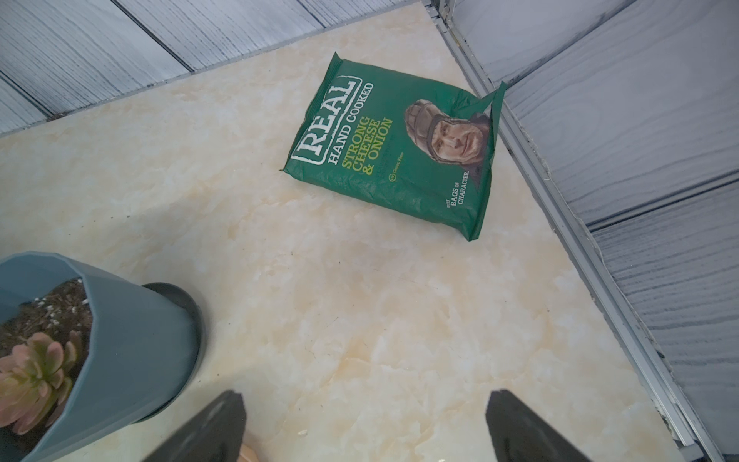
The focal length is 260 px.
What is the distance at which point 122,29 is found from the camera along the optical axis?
361mm

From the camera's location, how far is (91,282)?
17.5cm

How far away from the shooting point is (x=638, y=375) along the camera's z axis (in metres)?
0.256

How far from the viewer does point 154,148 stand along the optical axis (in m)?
0.370

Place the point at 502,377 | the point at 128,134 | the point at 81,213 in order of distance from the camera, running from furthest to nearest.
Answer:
1. the point at 128,134
2. the point at 81,213
3. the point at 502,377

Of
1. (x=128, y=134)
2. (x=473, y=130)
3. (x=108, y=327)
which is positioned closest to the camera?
(x=108, y=327)

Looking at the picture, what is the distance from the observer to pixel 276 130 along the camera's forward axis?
1.193 ft

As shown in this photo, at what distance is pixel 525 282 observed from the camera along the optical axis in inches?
10.76

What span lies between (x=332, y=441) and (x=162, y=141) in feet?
1.397

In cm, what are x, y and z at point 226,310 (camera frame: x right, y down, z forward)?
(-15.5, 7.3, 28.7)

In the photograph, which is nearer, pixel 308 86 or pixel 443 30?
pixel 308 86

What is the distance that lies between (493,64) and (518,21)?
0.066 meters

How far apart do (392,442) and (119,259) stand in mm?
369

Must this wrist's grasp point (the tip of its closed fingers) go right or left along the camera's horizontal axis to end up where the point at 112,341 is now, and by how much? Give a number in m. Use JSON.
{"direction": "left", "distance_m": 0.169}

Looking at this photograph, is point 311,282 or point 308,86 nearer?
point 311,282

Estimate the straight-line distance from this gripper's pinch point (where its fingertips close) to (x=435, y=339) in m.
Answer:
0.185

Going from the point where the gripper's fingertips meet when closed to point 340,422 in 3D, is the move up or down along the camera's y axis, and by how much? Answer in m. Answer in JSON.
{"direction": "down", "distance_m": 0.110}

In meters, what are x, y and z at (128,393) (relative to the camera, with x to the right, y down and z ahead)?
(-0.172, 0.103, 0.187)

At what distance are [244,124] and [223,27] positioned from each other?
150mm

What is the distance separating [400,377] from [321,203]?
0.657 feet

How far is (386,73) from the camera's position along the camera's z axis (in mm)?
353

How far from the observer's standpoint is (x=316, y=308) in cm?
28.0

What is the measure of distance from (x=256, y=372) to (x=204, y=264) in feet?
0.441

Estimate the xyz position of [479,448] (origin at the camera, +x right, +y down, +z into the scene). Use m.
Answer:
(0.100, 0.173, 0.230)

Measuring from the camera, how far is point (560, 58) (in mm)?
313

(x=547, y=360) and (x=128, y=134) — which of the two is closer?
(x=547, y=360)

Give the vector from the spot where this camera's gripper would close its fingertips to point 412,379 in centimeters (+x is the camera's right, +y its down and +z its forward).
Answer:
(4.4, 7.5, 15.6)
